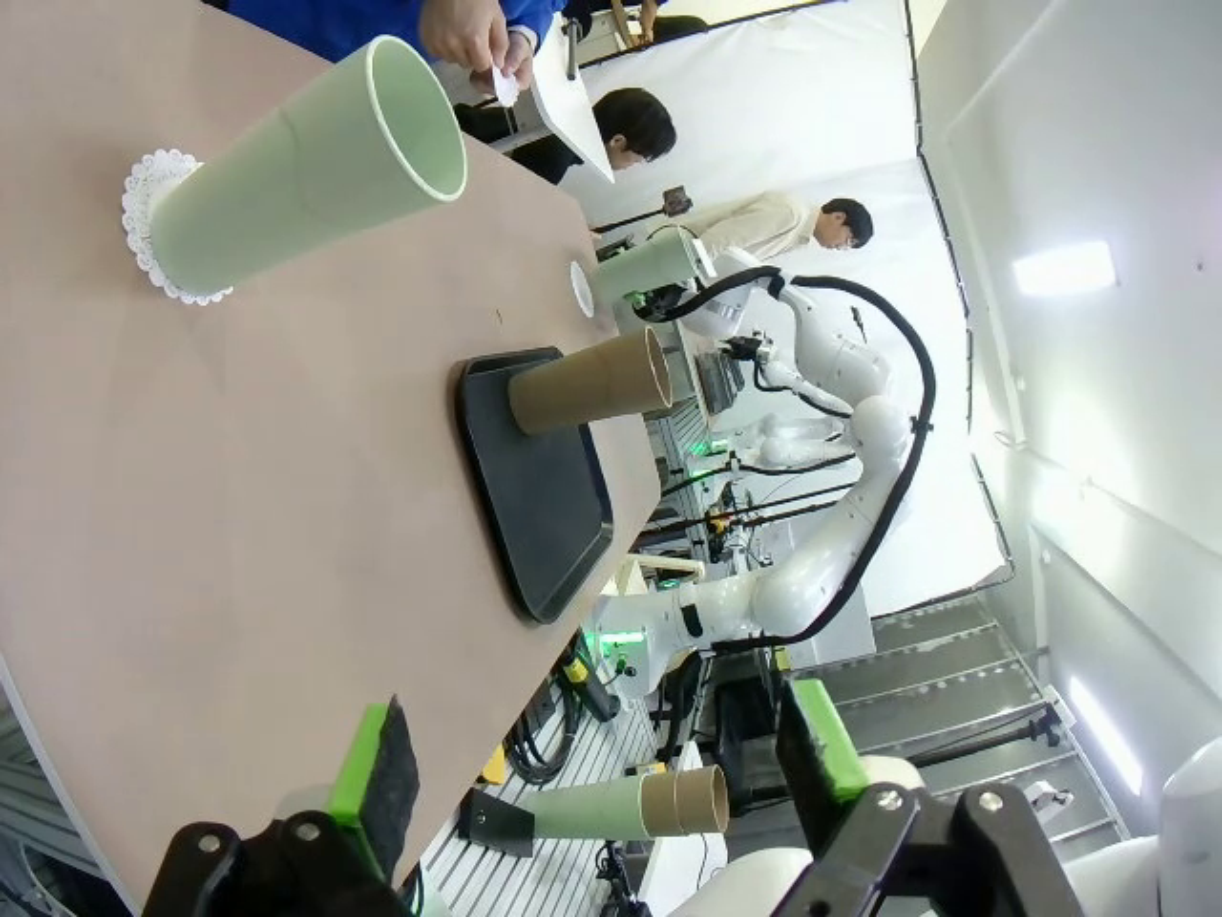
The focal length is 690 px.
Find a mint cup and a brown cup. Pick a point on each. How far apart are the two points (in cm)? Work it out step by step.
Mint cup: pixel (363, 151), depth ≈ 25.4 cm
Brown cup: pixel (617, 377), depth ≈ 66.9 cm
Gap across the image ≈ 12.0 cm
Depth gap = 66.9 - 25.4 = 41.5 cm
Total distance = √(gap across the image² + depth gap²) = √(12.0² + 41.5²) = 43.2 cm
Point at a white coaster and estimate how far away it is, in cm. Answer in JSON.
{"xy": [159, 172], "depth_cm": 30.5}
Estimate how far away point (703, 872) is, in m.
1.248
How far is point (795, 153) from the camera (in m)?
2.880
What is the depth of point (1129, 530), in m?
2.505
